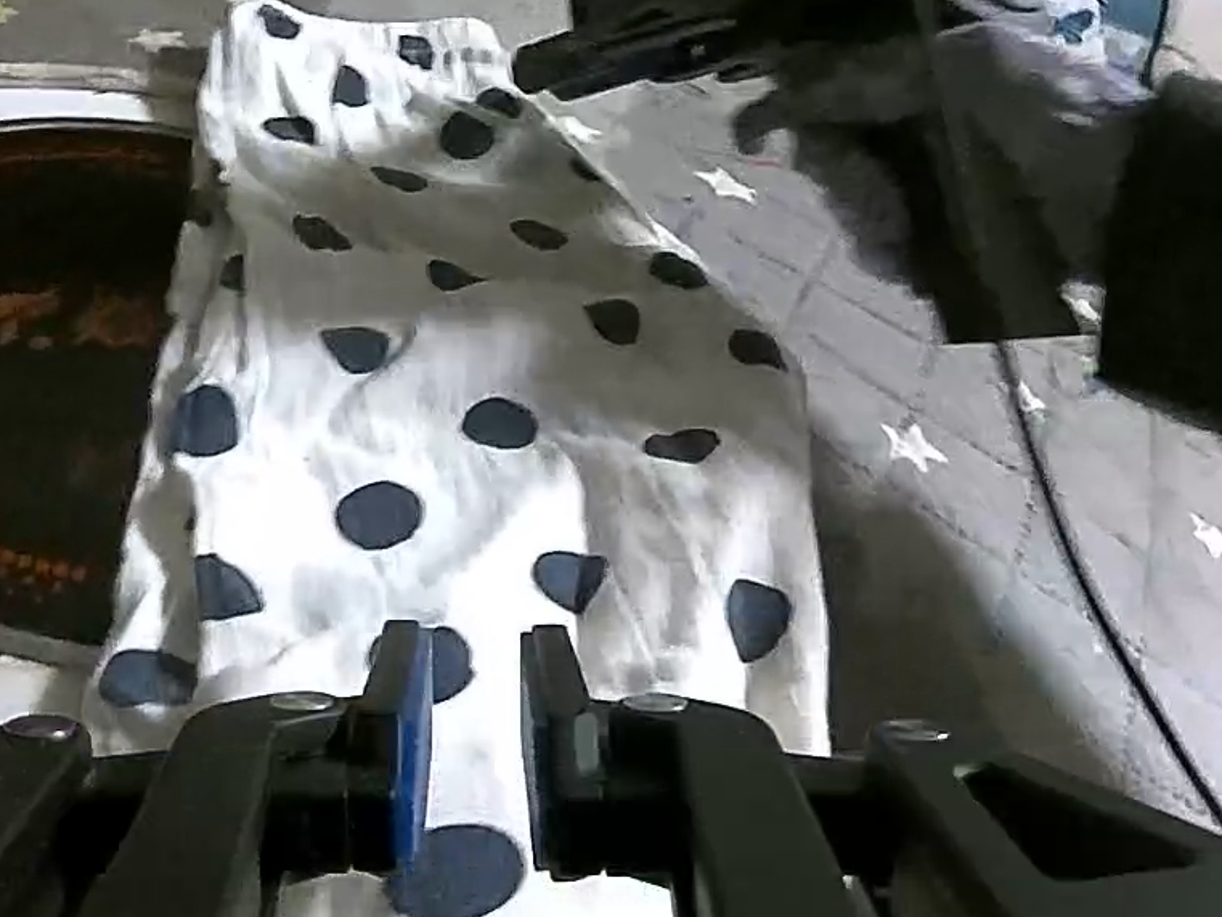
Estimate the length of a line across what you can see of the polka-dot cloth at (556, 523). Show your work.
Physical size ≈ 17.4 cm
Edges: (143, 447), (821, 572)
Apparent size = √((821 - 143)² + (572 - 447)²) = 689 px
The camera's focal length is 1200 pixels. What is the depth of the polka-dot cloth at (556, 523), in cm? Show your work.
Depth = focal length · physical size / apparent size = 1200 · 17.4 / 689 = 30.3 cm
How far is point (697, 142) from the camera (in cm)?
54.0
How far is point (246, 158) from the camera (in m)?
0.392
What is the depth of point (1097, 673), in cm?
31.8
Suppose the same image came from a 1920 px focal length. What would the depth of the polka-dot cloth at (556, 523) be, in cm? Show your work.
Depth = focal length · physical size / apparent size = 1920 · 17.4 / 689 = 48.5 cm
